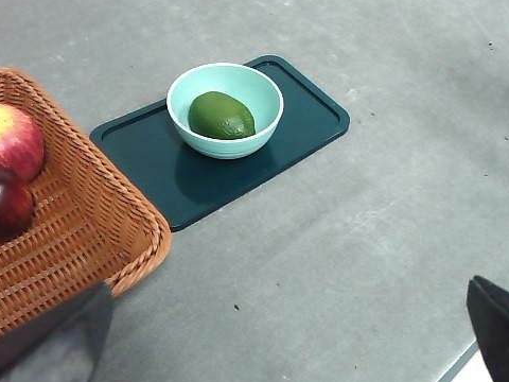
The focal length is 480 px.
(1) From the wrist camera, does the round teal ceramic bowl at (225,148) show up left or right of the gripper? Answer in a sentence.
Solution: The lateral correction needed for the round teal ceramic bowl is to the left.
(2) Is the target, the woven brown wicker basket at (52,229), left or right of where the fingers are? Answer in a sentence.
Solution: Aligning the TCP with the woven brown wicker basket requires a shift to the left.
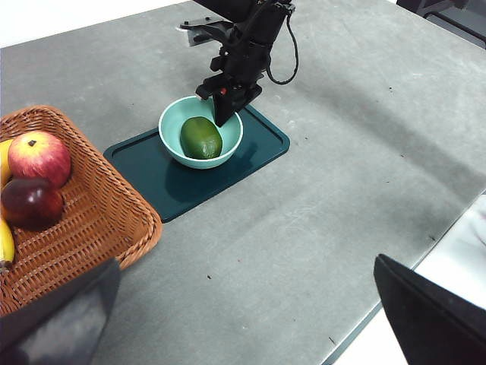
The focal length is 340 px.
(3) From the wrist camera, does the avocado show up left or right of the gripper? Answer in a sentence.
Solution: The lateral correction needed for the avocado is to the left.
